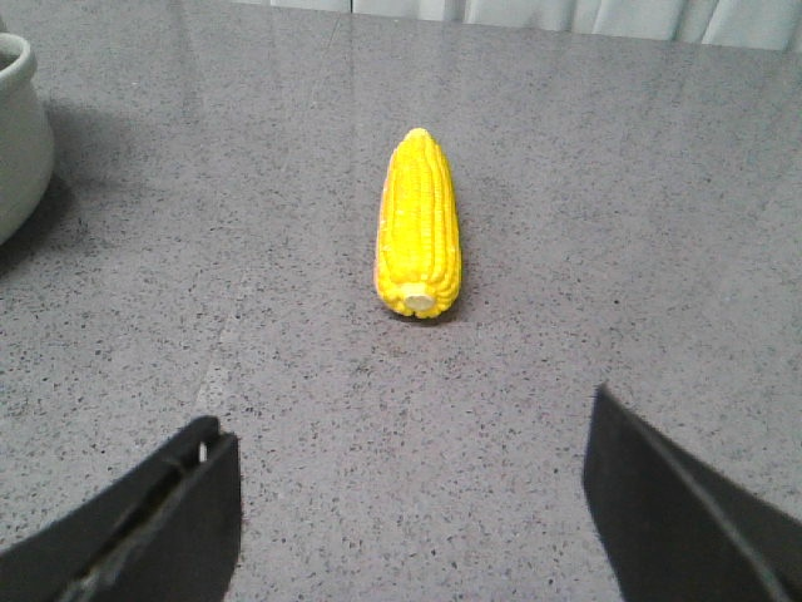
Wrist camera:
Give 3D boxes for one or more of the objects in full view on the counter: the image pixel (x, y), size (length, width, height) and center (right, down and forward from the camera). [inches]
1. yellow corn cob: [417, 269]; [6.2, 1.9, 1.8]; [0.4, -2.1, 15.8] in

